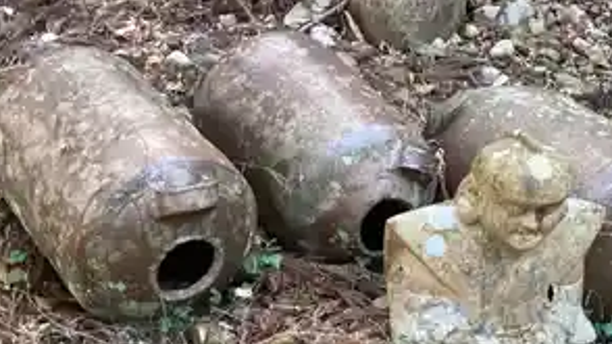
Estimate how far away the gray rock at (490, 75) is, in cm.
509.0
